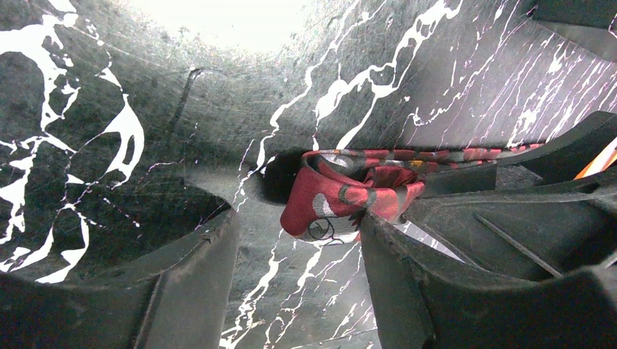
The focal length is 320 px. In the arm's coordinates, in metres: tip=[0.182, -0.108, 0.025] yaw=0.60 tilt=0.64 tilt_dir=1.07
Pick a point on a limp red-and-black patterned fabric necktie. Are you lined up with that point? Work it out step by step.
Limp red-and-black patterned fabric necktie: at (350, 181)
Where the gripper would land, going straight down: (297, 214)
Offset right in the image ≈ 0.022 m
Offset up in the image ≈ 0.018 m
Image right, in the arm's axes = (cos(yaw), sin(yaw)) = (cos(0.60), sin(0.60)) = (0.825, 0.565)
Image up, in the arm's axes = (-sin(yaw), cos(yaw)) = (-0.565, 0.825)
Move = offset right × image right + offset up × image up = 0.022 × (0.825, 0.565) + 0.018 × (-0.565, 0.825) = (0.008, 0.027) m
Target = tip + move = (0.182, -0.108) + (0.008, 0.027) = (0.190, -0.081) m
Length of the move = √(0.008² + 0.027²) = 0.028 m
Lined up (within 0.02 m)? 0.028 ≥ 0.02, so no
